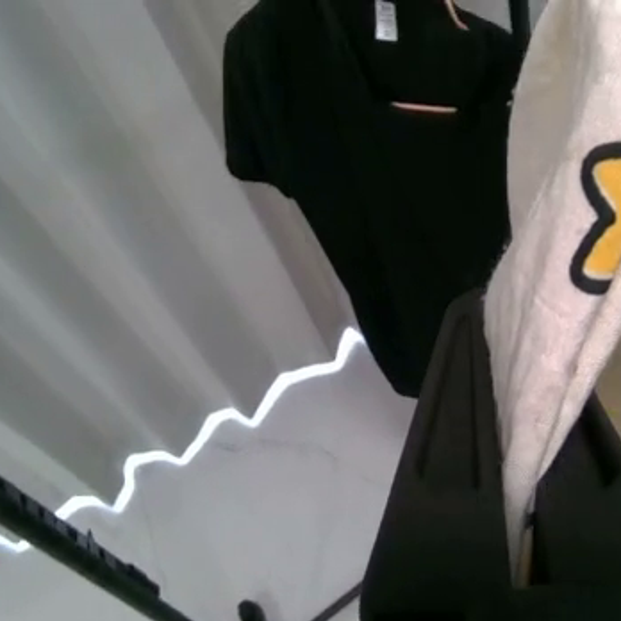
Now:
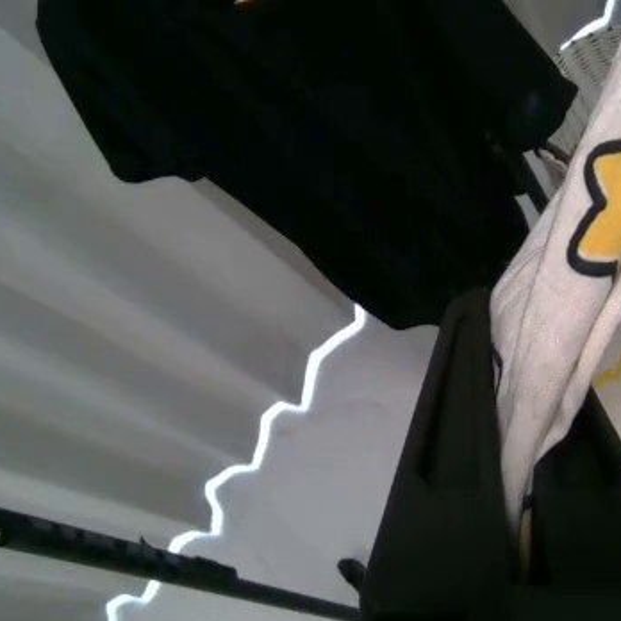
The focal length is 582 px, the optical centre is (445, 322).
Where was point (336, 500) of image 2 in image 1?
[247, 524]
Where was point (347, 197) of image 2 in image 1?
[400, 274]
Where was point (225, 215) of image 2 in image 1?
[264, 225]
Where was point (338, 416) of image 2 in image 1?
[280, 442]
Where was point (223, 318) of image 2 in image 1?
[218, 315]
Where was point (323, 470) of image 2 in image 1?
[246, 489]
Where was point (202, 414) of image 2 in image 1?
[156, 396]
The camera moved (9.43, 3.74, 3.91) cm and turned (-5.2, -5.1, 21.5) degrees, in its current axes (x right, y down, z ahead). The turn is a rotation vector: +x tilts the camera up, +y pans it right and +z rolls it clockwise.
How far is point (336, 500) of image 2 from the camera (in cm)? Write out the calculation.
Match in image 1: (247, 524)
Lens distortion: small
With the camera's turn undone = (247, 524) rotated by (5.2, 5.1, -21.5) degrees = (380, 510)
Disparity in x = 380 − 336 = 44 px
Pixels from centre = 380 − 445 = -65 px
Depth = (focal length × move right − pixels from centre × move ahead) ÷ disparity = (582 × 9.43 − (-65) × 3.91) ÷ 44 = (5488.26 − (-254.15)) ÷ 44 = 5742.41 ÷ 44 = 130.5 cm
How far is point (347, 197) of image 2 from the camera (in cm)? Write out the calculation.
Match in image 1: (400, 274)
Lens distortion: small
With the camera's turn undone = (400, 274) rotated by (5.2, 5.1, -21.5) degrees = (426, 232)
Disparity in x = 426 − 347 = 79 px
Pixels from centre = 426 − 445 = -19 px
Depth = (focal length × move right − pixels from centre × move ahead) ÷ disparity = (582 × 9.43 − (-19) × 3.91) ÷ 79 = (5488.26 − (-74.29)) ÷ 79 = 5562.55 ÷ 79 = 70.4 cm
